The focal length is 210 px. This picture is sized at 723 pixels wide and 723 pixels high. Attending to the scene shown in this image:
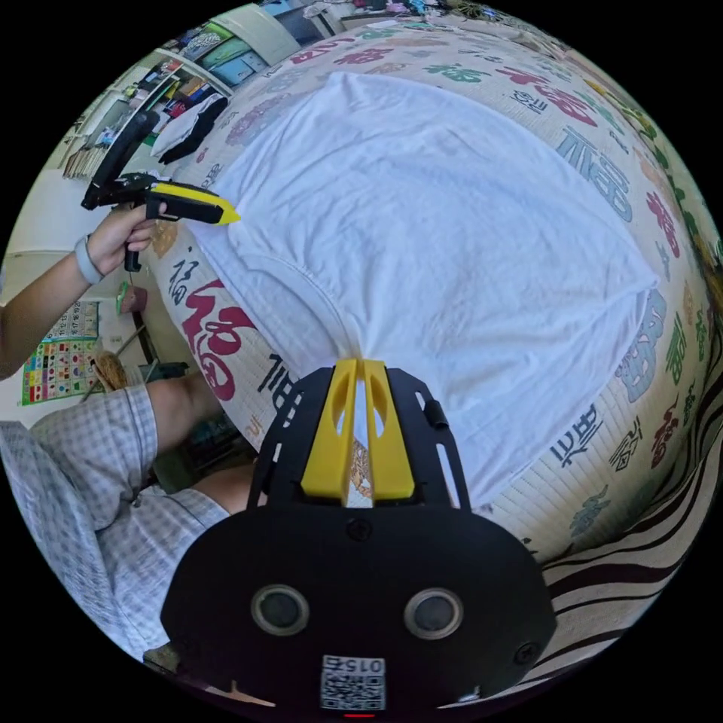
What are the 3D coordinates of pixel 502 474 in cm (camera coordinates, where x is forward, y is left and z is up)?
(16.4, -13.5, -10.4)

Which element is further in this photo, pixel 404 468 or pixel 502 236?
pixel 502 236

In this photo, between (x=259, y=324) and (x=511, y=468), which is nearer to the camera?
(x=511, y=468)

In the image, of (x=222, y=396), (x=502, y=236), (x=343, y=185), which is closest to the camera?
(x=502, y=236)

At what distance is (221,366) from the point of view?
242mm

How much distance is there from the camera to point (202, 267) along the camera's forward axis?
242mm

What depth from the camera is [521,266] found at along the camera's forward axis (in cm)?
14.0

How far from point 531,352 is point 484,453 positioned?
0.10 meters

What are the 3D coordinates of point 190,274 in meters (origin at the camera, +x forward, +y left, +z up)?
(0.252, 0.277, 0.148)

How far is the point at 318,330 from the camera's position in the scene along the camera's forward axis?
19.7 centimetres

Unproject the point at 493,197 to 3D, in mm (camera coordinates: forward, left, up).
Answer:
(134, -119, 155)

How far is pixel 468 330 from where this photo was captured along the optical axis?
0.525 feet

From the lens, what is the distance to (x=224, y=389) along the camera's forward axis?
0.24 metres

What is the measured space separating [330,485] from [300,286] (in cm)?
18.6

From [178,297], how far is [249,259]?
7.30 inches

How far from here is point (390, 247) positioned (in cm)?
16.6

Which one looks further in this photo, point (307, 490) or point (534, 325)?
point (534, 325)

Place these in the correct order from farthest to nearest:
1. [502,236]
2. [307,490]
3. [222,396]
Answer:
1. [222,396]
2. [502,236]
3. [307,490]

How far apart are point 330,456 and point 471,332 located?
5.81 inches

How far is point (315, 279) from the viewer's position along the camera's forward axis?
190 millimetres

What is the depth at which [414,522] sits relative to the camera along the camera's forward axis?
0.150ft

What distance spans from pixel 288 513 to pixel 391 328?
0.15 m

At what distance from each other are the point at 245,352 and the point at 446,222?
250mm
